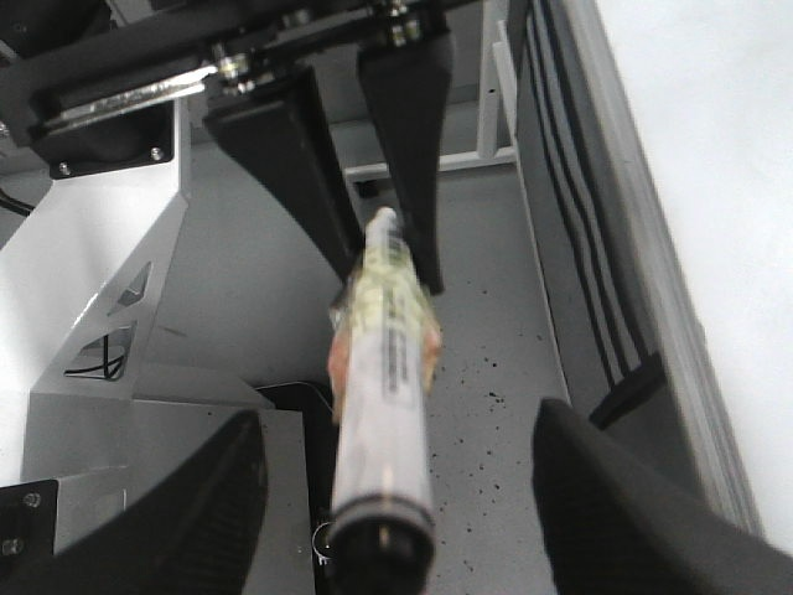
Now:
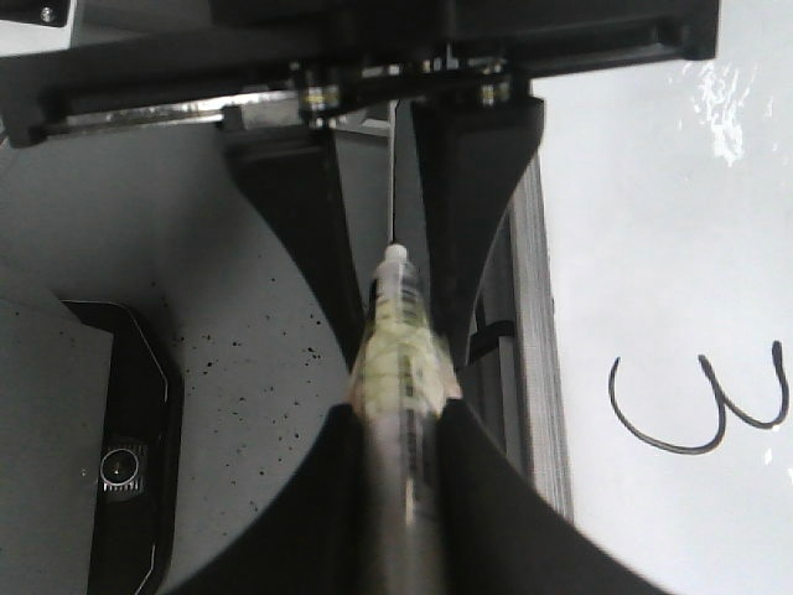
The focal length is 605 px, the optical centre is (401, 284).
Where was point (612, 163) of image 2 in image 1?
[742, 136]
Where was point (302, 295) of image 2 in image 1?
[473, 340]
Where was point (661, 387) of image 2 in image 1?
out of view
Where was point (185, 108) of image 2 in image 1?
moved
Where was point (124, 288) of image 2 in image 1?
[310, 365]
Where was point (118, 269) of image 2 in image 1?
[302, 349]
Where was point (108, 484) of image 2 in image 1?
[322, 558]
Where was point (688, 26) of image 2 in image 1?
moved
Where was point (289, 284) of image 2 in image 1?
[457, 331]
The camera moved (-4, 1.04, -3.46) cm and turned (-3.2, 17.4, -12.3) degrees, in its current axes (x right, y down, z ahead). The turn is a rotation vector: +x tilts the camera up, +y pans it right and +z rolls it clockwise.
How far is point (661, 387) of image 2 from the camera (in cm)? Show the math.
Match in image 1: out of view, so can't triangulate
Depth: about 28.4 cm
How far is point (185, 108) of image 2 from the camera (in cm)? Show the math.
Match in image 1: it moved, so can't triangulate
Depth: about 12.6 cm
